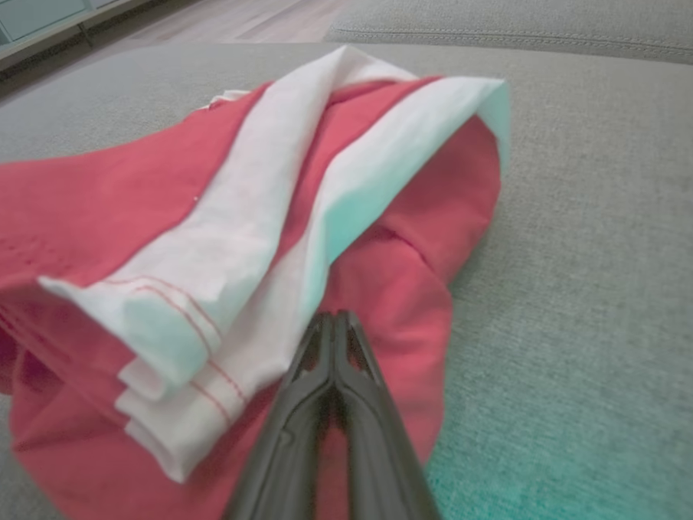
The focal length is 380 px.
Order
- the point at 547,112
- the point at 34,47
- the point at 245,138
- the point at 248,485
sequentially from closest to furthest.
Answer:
the point at 248,485
the point at 245,138
the point at 547,112
the point at 34,47

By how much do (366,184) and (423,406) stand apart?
0.187ft

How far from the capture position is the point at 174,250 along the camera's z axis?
0.084 metres

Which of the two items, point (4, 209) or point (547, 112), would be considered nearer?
point (4, 209)

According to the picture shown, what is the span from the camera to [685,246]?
0.128m

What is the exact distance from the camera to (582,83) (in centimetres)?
22.4

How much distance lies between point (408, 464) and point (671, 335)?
0.095 metres

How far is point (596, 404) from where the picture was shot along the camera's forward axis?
9.7 centimetres

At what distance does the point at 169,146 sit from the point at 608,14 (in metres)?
0.483

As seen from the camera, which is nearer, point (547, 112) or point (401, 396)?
point (401, 396)

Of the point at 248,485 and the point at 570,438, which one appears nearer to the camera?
the point at 248,485

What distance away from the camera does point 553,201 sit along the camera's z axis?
0.491 feet

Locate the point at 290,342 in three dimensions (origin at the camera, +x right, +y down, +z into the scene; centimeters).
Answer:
(-1.3, 1.9, 8.5)

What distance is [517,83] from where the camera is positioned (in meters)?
0.231

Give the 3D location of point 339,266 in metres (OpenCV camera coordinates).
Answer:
(-0.002, 0.002, 0.100)

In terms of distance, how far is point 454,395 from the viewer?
104 mm

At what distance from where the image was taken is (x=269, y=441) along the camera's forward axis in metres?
0.063

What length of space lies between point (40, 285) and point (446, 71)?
10.07 inches

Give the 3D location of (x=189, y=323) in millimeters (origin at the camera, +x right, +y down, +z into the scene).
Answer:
(-31, 12, 71)

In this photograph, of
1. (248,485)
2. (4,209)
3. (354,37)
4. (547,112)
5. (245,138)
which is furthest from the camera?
(354,37)

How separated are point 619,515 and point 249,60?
1.208ft

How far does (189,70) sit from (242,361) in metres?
0.335

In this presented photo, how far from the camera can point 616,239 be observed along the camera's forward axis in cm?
13.3
